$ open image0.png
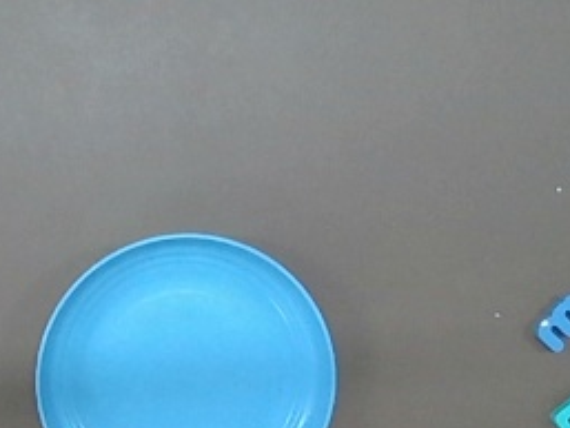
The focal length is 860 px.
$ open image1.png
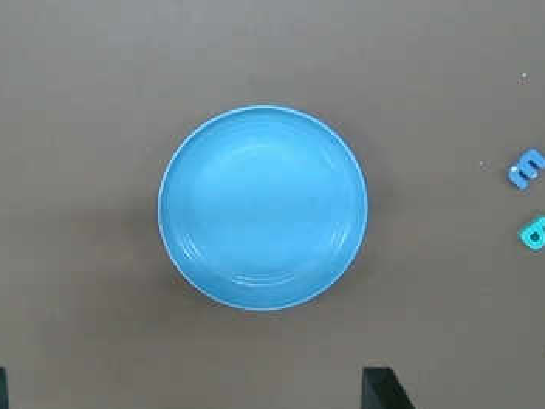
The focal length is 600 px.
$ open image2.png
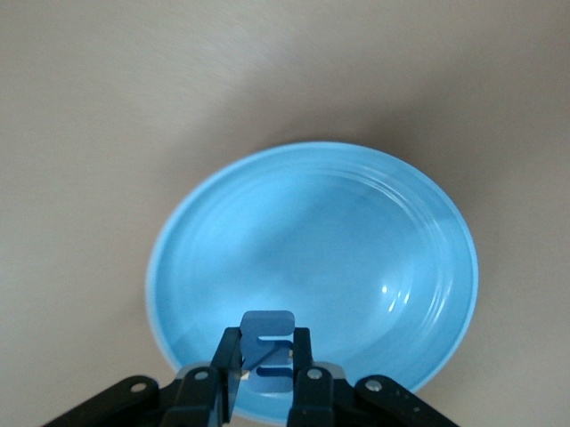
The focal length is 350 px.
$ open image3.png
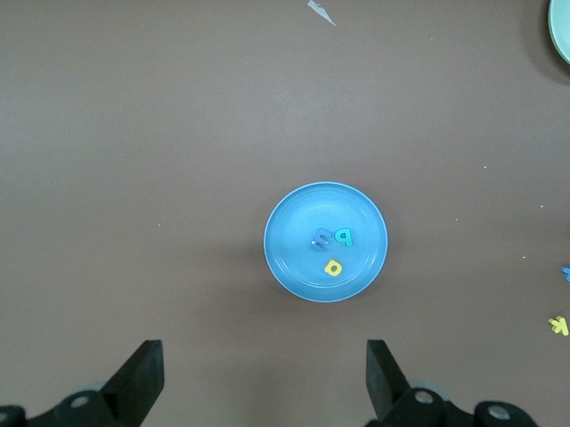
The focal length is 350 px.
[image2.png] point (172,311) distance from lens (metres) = 0.215
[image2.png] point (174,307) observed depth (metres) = 0.215
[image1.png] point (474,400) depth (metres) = 0.656
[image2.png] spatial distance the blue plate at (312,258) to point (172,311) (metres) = 0.094
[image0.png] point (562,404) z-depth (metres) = 0.627
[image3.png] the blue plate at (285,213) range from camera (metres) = 0.560
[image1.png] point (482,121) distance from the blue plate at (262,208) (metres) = 0.228
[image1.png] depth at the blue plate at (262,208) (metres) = 0.586
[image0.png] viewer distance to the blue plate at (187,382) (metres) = 0.573
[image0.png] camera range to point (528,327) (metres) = 0.621
